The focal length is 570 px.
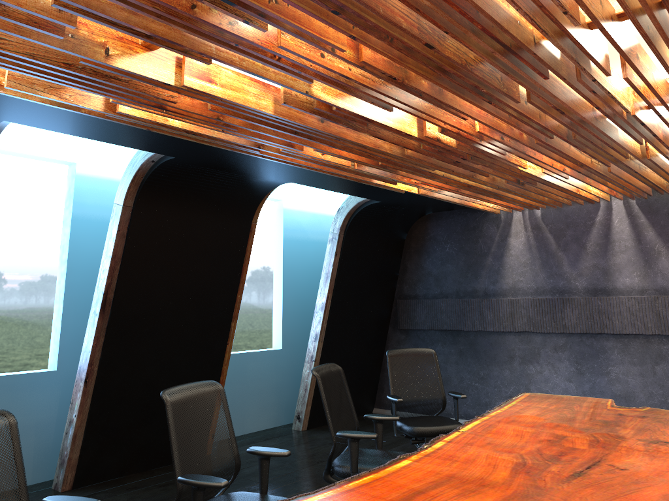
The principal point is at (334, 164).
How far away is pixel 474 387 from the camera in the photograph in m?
8.09

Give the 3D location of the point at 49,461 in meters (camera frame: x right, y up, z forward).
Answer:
(-2.87, -3.00, 5.78)

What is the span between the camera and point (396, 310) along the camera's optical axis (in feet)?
30.0

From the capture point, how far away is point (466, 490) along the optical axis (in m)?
2.74

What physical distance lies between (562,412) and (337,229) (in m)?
4.02

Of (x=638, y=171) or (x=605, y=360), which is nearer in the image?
(x=638, y=171)

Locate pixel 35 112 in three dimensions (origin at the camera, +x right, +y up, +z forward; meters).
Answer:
(-2.10, 0.37, 4.04)

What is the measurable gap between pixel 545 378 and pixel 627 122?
4.71 metres

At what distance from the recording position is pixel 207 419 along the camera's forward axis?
138 inches

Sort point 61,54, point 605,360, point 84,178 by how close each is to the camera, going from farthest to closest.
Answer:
point 605,360 > point 84,178 > point 61,54

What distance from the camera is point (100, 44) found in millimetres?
2944

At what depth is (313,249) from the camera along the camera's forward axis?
367 inches

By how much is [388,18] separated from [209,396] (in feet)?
8.47

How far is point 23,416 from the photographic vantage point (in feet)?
18.6

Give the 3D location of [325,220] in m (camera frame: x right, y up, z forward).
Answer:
(-0.16, -0.95, 9.66)

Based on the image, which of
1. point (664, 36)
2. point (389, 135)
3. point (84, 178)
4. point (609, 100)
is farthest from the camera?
point (84, 178)

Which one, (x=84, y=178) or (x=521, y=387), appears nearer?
(x=84, y=178)

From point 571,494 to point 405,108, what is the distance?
2.27 metres

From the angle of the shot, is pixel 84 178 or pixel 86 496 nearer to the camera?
pixel 86 496

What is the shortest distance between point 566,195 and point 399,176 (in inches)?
97.8

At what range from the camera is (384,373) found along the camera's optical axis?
29.8 ft

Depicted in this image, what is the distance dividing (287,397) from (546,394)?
13.6 feet

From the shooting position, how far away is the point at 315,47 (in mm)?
2979
